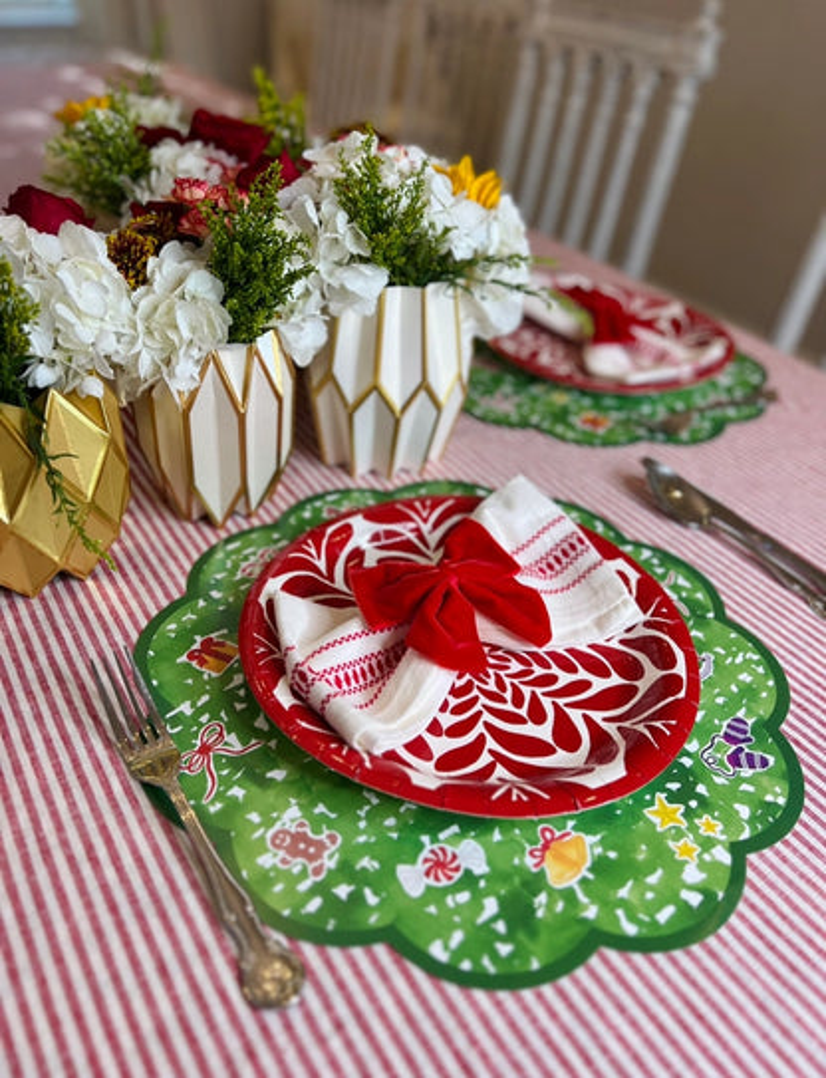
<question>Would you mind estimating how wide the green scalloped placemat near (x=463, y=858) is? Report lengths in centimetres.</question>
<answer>31.1 centimetres</answer>
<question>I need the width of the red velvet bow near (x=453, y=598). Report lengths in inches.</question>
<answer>4.4 inches</answer>
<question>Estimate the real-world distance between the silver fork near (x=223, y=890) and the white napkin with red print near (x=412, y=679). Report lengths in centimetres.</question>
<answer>15.2 centimetres</answer>
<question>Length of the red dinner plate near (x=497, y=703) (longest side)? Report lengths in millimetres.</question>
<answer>256 millimetres</answer>
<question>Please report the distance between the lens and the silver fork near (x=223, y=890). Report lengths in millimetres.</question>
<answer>596 millimetres</answer>
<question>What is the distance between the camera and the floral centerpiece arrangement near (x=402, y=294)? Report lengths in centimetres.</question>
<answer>80.8 centimetres</answer>
